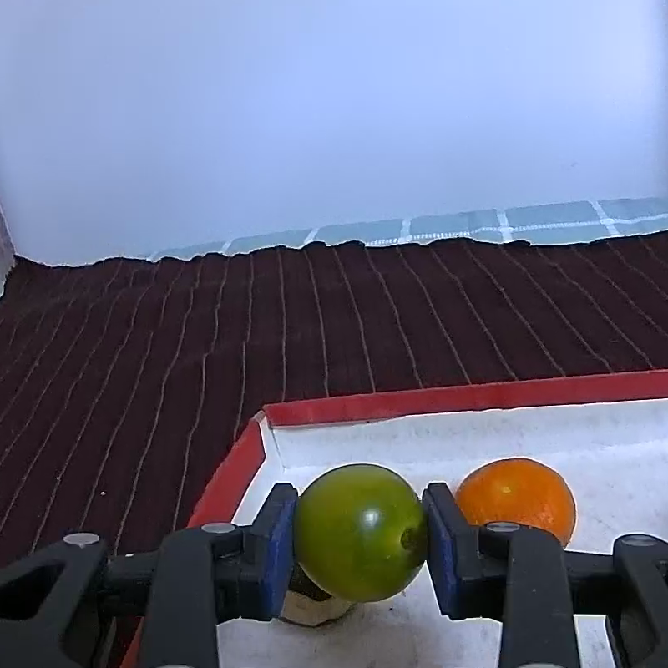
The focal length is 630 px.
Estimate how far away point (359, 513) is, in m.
0.130
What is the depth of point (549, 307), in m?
0.379
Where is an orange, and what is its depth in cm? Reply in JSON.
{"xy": [521, 498], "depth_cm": 19.7}
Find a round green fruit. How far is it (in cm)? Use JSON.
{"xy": [362, 532], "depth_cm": 12.9}
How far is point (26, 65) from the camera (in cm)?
85.8
